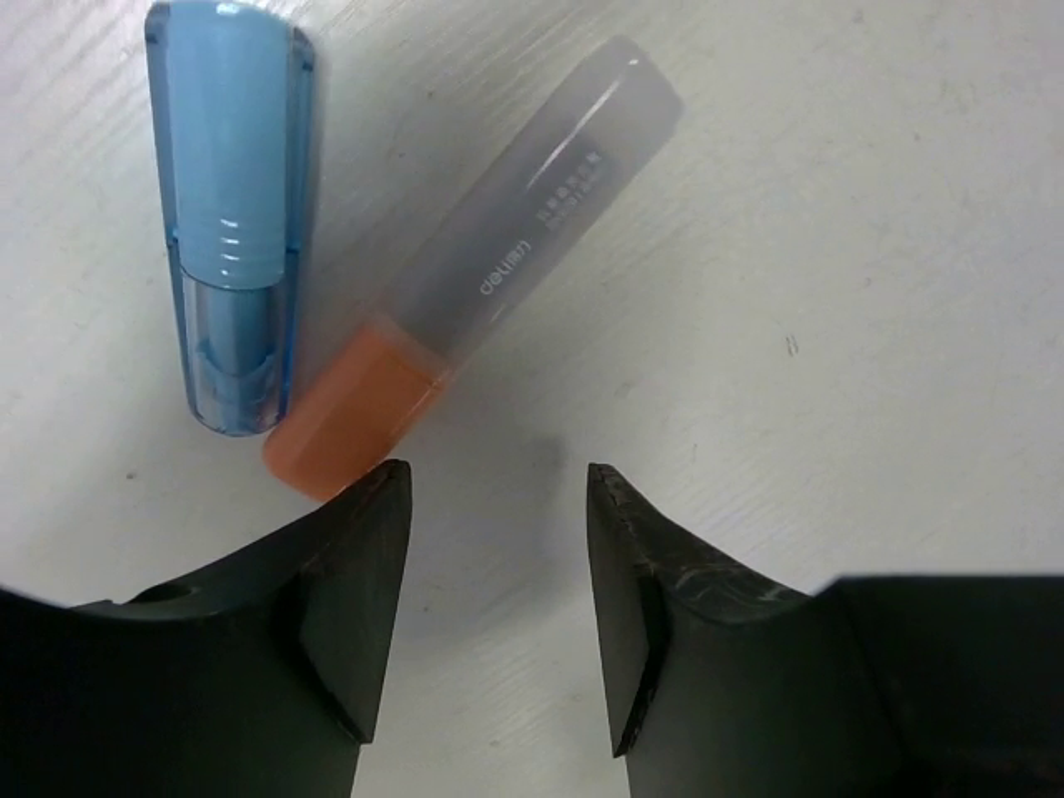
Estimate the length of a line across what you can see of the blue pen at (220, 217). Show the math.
Real span ≈ 2.6 cm
Edge pixels: (164, 222), (305, 210)
Apparent span = √((305 - 164)² + (222 - 210)²) = 142 px
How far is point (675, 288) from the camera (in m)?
0.163
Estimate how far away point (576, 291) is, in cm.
15.7
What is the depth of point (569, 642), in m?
0.218
